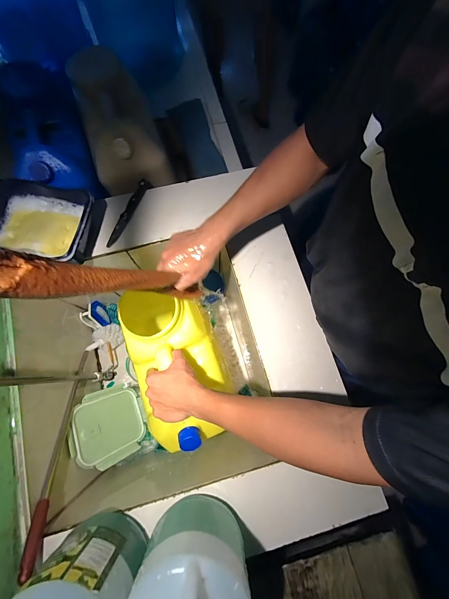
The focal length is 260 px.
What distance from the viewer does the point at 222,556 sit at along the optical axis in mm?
323

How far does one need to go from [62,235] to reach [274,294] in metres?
0.451

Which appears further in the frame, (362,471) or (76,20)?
(76,20)

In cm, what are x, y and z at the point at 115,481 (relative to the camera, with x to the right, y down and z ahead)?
(-28.1, 46.7, 67.8)

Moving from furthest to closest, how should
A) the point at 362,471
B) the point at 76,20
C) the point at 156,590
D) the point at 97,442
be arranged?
the point at 76,20 > the point at 97,442 > the point at 156,590 > the point at 362,471

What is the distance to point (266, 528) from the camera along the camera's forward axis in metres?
0.460

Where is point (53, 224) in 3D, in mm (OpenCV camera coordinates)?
(-353, -154, 545)

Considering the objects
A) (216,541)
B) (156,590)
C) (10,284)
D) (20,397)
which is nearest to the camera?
(10,284)

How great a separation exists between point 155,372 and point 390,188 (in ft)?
1.328

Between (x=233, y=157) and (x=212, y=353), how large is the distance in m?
0.669

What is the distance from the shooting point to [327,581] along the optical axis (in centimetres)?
50.0

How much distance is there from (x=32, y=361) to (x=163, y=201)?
0.545 metres

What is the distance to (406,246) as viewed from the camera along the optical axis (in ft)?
0.709

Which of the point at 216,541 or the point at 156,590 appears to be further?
the point at 216,541

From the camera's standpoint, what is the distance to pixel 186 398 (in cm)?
40.6

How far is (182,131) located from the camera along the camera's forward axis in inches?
37.18

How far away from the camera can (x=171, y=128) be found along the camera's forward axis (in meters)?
0.918

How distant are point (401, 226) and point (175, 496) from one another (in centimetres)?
53.5

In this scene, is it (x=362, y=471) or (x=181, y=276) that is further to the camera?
(x=181, y=276)

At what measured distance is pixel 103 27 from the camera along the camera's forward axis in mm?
819

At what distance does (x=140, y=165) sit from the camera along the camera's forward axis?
61.2cm

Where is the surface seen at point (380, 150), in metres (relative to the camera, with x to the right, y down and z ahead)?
(0.135, -0.129, 0.228)

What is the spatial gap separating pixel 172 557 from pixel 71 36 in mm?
1283
